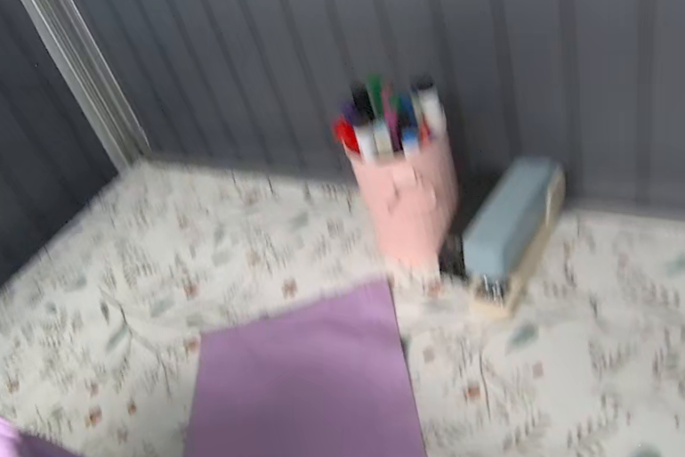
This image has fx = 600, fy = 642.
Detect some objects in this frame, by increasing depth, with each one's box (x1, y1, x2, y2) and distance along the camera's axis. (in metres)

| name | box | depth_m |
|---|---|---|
| marker pen | [350, 86, 381, 162] | 0.508 |
| pink pen cup | [347, 136, 458, 269] | 0.519 |

